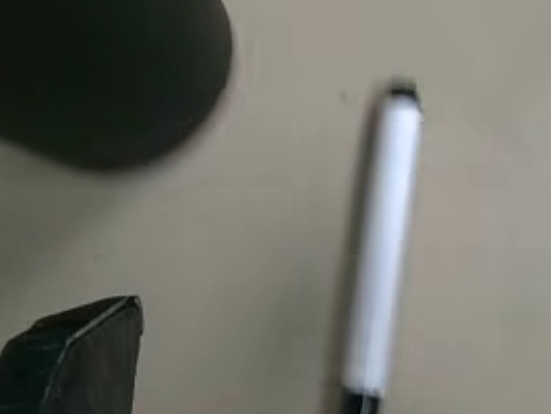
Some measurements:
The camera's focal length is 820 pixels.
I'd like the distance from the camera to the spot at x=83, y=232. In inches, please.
Maybe 9.0 inches.
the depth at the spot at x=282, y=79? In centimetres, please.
Roughly 22.5 centimetres from the viewpoint.
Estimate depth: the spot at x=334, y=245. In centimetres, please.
21.5 centimetres.
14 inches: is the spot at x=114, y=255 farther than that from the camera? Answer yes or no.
No
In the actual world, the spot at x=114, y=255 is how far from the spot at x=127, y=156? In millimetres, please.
Looks like 30 millimetres.
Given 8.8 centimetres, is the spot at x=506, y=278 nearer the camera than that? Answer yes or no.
No
